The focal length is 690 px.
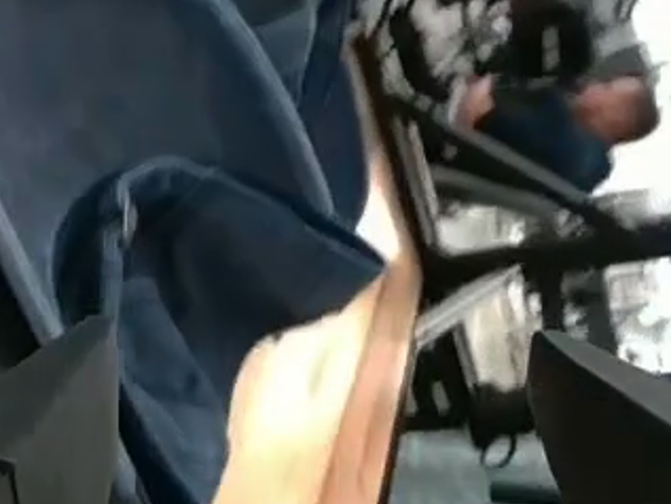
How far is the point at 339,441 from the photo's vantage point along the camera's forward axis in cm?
49.4

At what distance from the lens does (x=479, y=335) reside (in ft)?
3.005

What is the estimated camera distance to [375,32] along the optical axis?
0.732 m

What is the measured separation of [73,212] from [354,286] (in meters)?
0.125

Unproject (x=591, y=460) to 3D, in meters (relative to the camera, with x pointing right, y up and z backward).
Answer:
(0.032, -0.026, -0.087)

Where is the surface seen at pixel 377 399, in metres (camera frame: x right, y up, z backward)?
(0.035, -0.125, -0.587)

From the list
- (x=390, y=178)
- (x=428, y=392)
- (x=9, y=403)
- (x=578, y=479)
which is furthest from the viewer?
(x=428, y=392)

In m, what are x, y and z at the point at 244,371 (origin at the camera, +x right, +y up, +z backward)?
(-0.050, -0.066, -0.377)

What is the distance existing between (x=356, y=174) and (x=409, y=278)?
1.067 feet

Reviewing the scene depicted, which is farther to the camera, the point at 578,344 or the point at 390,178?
the point at 390,178

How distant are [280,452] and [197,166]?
0.203m

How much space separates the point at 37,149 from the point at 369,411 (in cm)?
40.0

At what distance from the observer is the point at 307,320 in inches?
12.53

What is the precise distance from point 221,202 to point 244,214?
1.1cm

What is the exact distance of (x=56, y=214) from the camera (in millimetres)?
225

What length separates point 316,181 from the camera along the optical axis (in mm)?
290

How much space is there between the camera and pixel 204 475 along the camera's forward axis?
0.890 ft

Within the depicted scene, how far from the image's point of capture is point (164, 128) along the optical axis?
0.270m

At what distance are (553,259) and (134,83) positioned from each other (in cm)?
64.5

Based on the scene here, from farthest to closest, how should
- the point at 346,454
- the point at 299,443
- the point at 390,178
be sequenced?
the point at 390,178, the point at 346,454, the point at 299,443

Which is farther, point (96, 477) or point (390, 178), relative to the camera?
point (390, 178)

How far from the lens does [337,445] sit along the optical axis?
1.604 feet
